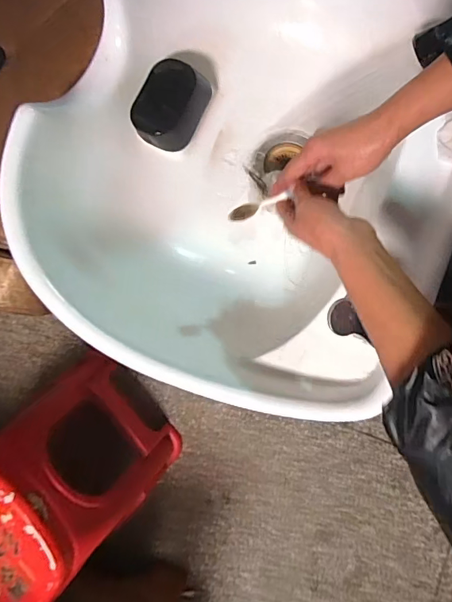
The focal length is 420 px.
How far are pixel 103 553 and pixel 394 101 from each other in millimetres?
1284

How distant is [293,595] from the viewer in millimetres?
1358

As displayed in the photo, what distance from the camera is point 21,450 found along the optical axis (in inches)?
40.84

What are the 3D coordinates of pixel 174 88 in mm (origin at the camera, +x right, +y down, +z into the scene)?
(-69, -294, 531)

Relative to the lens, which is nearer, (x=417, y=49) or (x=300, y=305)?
(x=417, y=49)

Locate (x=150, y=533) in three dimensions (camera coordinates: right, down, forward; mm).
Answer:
(-168, 551, 1343)

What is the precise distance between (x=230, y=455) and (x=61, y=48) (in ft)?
3.629

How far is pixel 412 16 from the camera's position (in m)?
0.456

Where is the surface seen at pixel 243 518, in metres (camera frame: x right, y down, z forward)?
(0.072, 0.542, 1.353)

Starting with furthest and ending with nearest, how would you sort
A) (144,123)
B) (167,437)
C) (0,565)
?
(167,437) → (0,565) → (144,123)

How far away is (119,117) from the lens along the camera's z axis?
0.565 m

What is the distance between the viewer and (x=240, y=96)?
612 millimetres

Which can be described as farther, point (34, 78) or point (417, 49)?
point (34, 78)

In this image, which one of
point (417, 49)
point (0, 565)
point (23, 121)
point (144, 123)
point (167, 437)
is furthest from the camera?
point (167, 437)

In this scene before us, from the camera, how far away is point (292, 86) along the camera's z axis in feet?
1.917

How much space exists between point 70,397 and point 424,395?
1.048 m

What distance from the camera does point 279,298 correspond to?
61.8 cm

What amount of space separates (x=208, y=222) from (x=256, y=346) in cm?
21.2

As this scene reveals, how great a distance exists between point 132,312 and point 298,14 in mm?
457

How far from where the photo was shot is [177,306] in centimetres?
59.4

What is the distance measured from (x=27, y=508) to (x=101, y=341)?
0.540 meters

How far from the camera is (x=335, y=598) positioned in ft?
4.435

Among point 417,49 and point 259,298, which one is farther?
point 259,298
